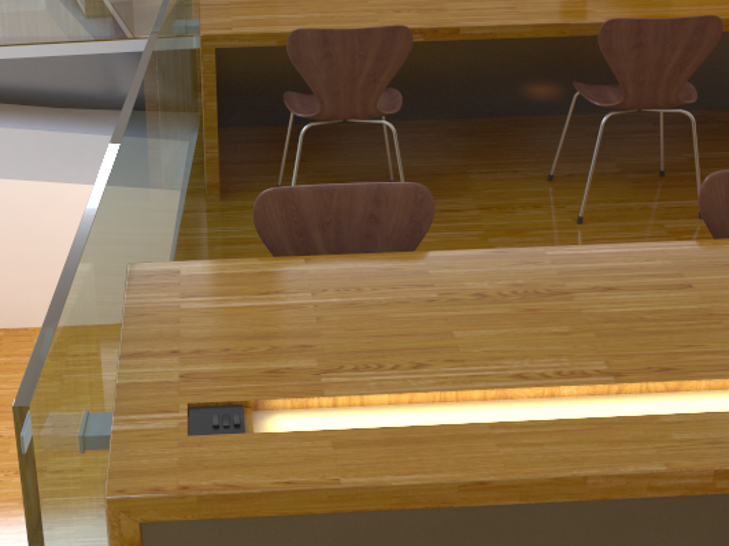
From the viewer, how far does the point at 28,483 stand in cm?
181

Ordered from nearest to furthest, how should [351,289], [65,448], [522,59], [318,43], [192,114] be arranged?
[65,448] < [351,289] < [318,43] < [192,114] < [522,59]

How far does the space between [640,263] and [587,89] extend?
174 centimetres

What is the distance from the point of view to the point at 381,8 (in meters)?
4.19

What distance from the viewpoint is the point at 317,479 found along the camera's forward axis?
185 cm

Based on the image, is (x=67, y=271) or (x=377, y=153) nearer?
(x=67, y=271)

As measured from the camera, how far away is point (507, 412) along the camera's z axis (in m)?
2.06

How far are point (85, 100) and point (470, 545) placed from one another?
3.48m

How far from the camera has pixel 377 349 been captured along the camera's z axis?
2.18 m

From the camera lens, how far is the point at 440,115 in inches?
194

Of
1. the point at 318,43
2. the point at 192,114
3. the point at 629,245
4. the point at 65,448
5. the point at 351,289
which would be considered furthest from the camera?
the point at 192,114

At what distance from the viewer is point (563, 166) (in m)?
4.52

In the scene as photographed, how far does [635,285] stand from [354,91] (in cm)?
159

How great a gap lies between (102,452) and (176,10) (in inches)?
75.2

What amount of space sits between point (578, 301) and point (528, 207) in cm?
187

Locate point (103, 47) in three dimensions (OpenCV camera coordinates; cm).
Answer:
(-101, -88, 461)

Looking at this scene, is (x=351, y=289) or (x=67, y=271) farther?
(x=351, y=289)

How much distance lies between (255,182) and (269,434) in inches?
97.5

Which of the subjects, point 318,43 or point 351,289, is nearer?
point 351,289

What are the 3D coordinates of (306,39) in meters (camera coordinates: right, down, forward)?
(-0.18, -0.71, 3.66)

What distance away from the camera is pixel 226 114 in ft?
15.8

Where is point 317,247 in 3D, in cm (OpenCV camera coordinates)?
(-10, -6, 264)

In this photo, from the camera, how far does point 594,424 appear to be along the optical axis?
200 centimetres
